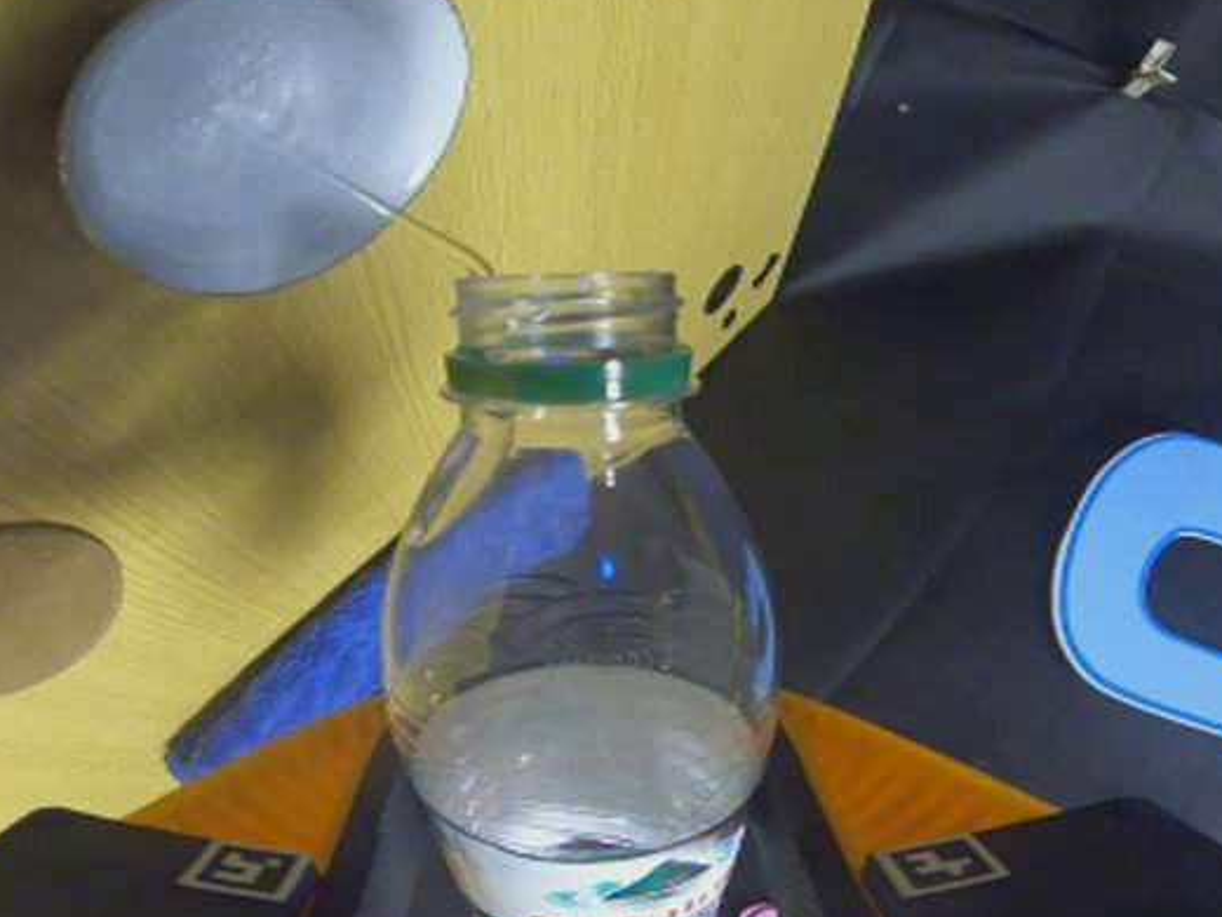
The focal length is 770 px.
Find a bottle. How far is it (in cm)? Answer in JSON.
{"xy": [572, 607], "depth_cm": 10.1}
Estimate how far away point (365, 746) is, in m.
0.120
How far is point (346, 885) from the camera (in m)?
0.080
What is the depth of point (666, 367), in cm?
10.0
